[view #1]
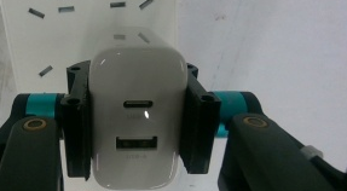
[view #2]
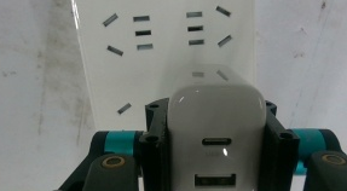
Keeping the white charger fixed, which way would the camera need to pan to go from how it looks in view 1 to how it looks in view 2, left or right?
left
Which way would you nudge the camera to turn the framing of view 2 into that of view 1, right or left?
right
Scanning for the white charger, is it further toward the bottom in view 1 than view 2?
no
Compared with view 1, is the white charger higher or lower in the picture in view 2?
lower
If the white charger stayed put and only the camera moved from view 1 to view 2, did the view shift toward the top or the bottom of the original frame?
the top
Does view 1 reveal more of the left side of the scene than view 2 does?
no
